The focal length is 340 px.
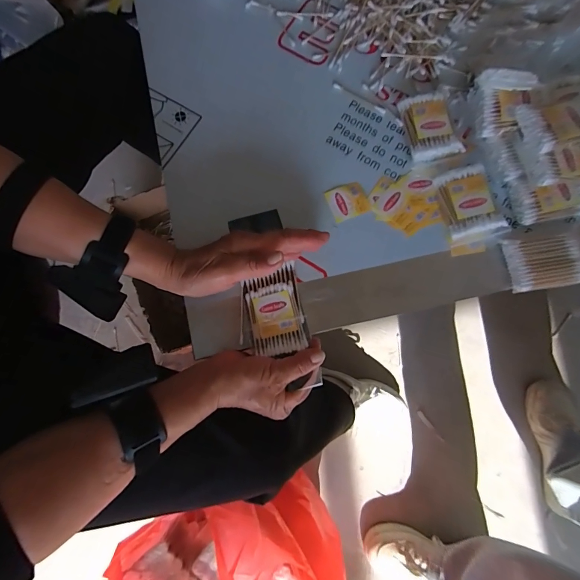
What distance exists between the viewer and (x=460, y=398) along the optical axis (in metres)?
0.82

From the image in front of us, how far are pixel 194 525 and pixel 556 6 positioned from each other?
936 millimetres

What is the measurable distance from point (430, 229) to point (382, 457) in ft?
1.93

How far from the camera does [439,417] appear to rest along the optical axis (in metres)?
0.82

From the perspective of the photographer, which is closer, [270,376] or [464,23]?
[270,376]

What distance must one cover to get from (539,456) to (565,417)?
115 millimetres

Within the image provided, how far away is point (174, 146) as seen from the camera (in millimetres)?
397

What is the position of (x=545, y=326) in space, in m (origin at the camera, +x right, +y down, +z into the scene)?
(0.601, 0.081, 0.858)

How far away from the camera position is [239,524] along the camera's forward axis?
1.590 feet

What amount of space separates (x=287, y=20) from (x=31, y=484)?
55.8 centimetres

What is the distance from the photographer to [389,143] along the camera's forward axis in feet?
1.33

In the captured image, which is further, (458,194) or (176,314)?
(176,314)

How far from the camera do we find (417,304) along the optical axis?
0.39 metres

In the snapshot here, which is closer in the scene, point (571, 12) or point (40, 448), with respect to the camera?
point (40, 448)

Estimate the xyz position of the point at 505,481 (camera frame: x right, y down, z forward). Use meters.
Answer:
(0.464, 0.411, 0.807)

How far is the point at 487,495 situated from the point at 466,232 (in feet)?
2.29

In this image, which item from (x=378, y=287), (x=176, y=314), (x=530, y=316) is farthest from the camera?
(x=530, y=316)

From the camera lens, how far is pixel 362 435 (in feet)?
2.60

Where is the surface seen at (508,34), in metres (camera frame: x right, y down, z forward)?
(0.265, -0.314, 0.411)

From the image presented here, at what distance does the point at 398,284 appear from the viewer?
1.263 ft

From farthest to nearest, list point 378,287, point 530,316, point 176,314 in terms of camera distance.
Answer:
point 530,316 → point 176,314 → point 378,287

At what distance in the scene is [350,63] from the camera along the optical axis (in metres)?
0.41

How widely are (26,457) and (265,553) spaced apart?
36.9 cm
